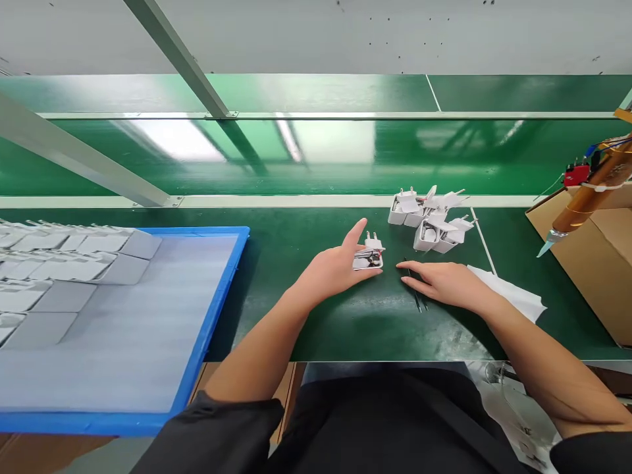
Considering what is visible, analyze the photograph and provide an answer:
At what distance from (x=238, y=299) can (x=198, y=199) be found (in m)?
0.312

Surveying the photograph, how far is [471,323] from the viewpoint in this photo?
0.284 metres

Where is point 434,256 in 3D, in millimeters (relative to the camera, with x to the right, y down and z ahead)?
(230, 50, 379)

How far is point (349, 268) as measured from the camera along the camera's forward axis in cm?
27.3

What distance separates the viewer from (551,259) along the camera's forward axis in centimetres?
30.4

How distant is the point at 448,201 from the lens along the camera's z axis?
1.066 feet

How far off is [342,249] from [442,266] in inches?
5.85

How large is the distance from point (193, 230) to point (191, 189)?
18.7 cm

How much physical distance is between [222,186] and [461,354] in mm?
641

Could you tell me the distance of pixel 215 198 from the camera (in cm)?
52.7

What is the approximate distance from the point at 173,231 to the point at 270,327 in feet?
1.054

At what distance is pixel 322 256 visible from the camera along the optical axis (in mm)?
289

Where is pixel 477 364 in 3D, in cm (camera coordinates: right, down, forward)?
(63.1, 67.3, 73.0)

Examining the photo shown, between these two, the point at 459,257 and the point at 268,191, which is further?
the point at 268,191

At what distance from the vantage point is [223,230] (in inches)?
17.31

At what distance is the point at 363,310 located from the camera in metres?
0.334

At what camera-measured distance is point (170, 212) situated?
1.796ft

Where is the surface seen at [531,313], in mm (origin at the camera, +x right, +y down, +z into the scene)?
(328, 159, 265)

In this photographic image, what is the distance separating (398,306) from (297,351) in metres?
0.177
